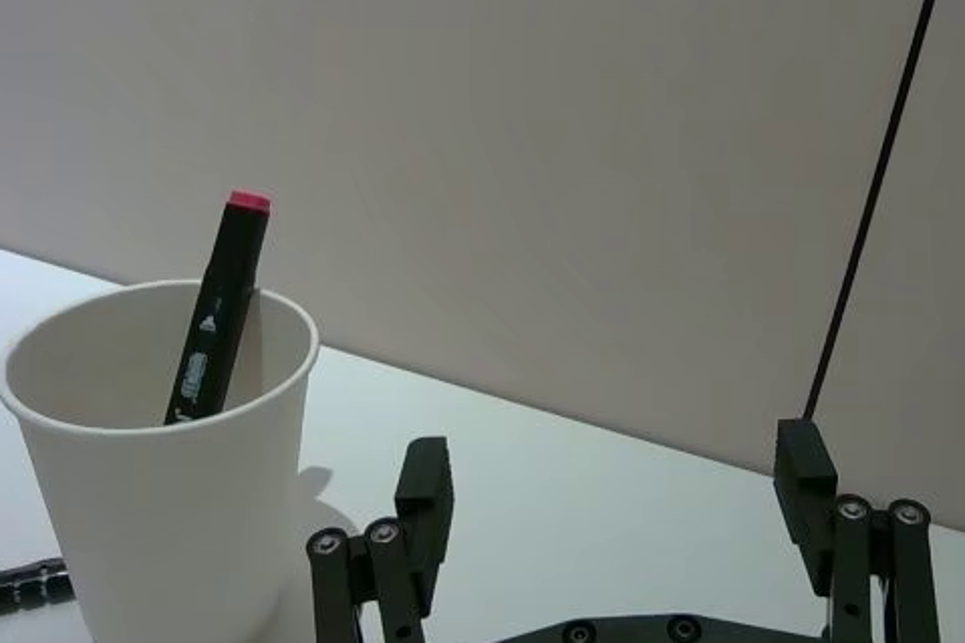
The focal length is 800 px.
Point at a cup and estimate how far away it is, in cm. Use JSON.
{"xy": [156, 492], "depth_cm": 23.6}
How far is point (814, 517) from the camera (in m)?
0.14
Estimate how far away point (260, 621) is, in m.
0.29
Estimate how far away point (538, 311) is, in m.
0.42
